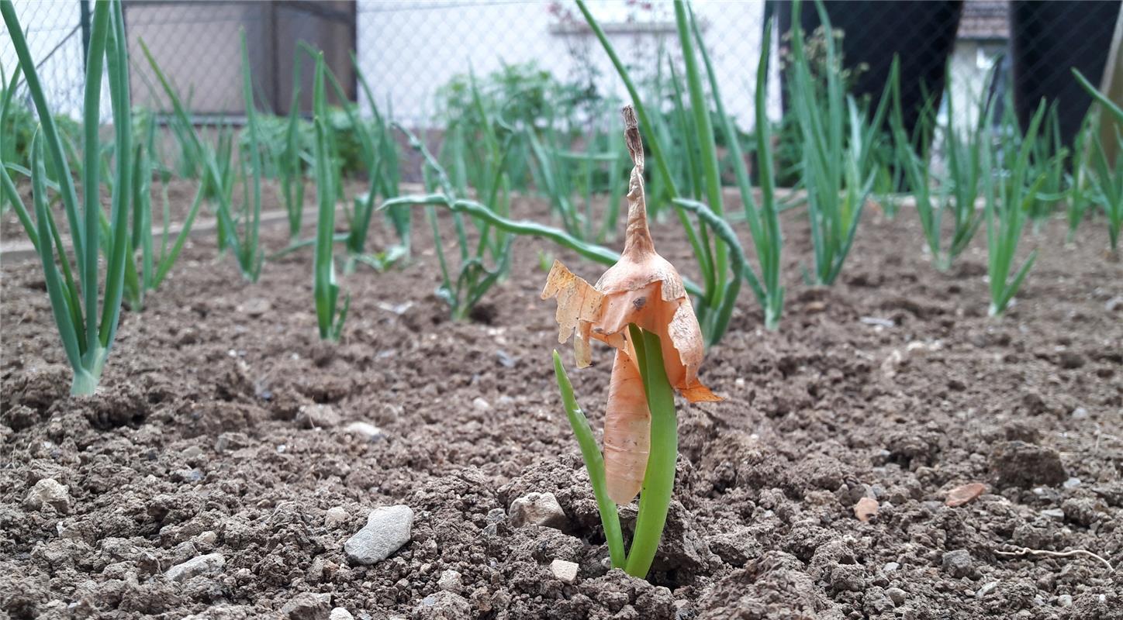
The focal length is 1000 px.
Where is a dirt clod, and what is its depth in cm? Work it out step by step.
Position in the image: (1027, 465)
Endpoints: (990, 460), (1065, 470)
Size in pixels = √((1065 − 990)² + (470 − 460)²) = 76 px
Physical size ≈ 2.6 cm
Depth = focal length × physical size ÷ size in pixels = 1000 × 2.6 ÷ 76 = 34.2 cm
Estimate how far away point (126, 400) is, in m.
0.373
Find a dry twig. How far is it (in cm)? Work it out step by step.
Position in the image: (1053, 554)
Endpoints: (995, 549), (1110, 563)
Size in pixels = √((1110 − 995)² + (563 − 549)²) = 116 px
Physical size ≈ 3.5 cm
Depth = focal length × physical size ÷ size in pixels = 1000 × 3.5 ÷ 116 = 30.2 cm
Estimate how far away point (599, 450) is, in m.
0.243
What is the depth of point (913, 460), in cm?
36.1
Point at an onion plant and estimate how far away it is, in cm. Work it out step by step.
Position in the image: (639, 373)
Endpoints: (629, 107), (636, 575)
Size in pixels = √((636 − 629)² + (575 − 107)²) = 468 px
Physical size ≈ 11.0 cm
Depth = focal length × physical size ÷ size in pixels = 1000 × 11.0 ÷ 468 = 23.5 cm
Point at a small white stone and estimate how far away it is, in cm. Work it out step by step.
Position in the image: (381, 535)
Endpoints: (348, 559), (412, 509)
Size in pixels = √((412 − 348)² + (559 − 509)²) = 81 px
Physical size ≈ 2.3 cm
Depth = focal length × physical size ÷ size in pixels = 1000 × 2.3 ÷ 81 = 28.4 cm
